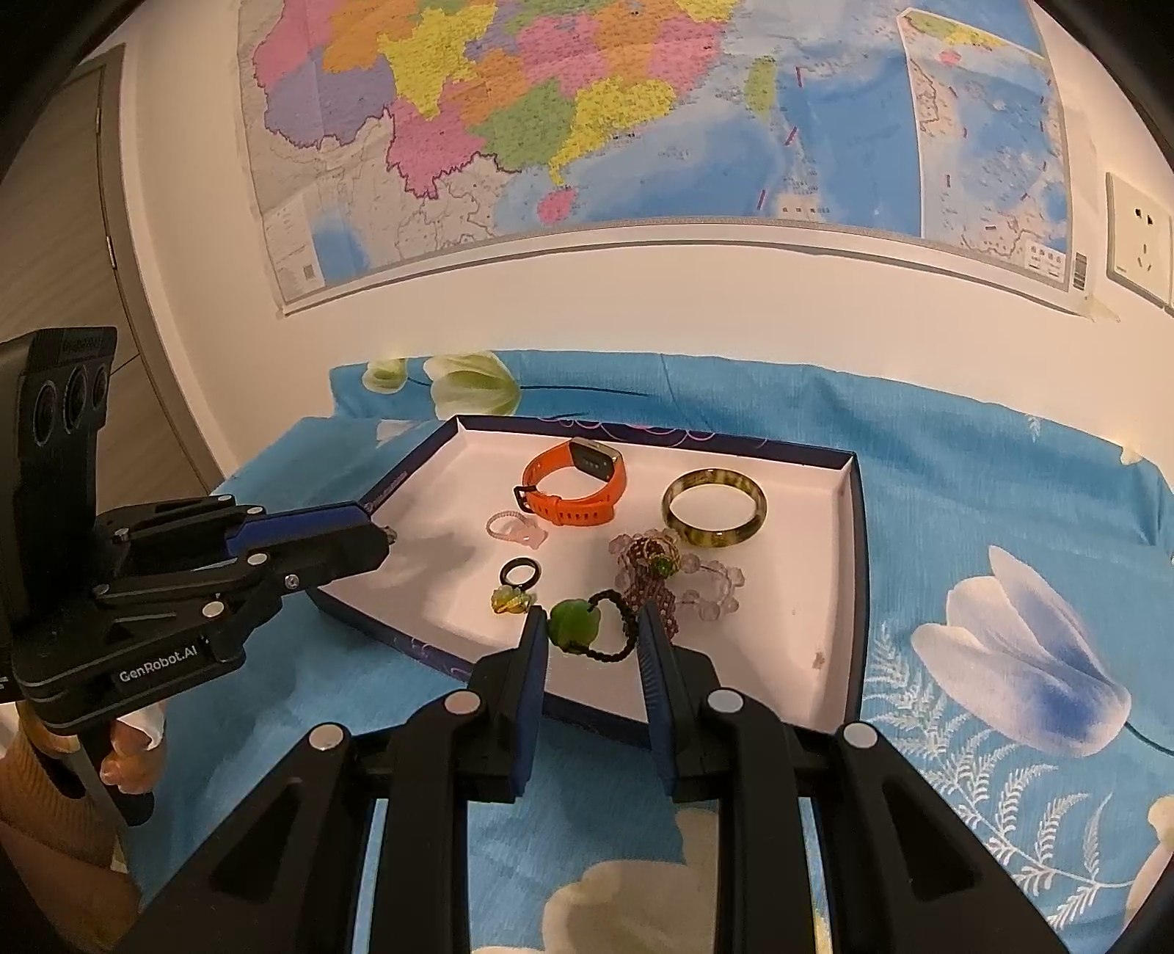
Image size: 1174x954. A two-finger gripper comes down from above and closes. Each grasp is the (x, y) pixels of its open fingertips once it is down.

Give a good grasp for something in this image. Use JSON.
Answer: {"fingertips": [[503, 503], [639, 473]]}

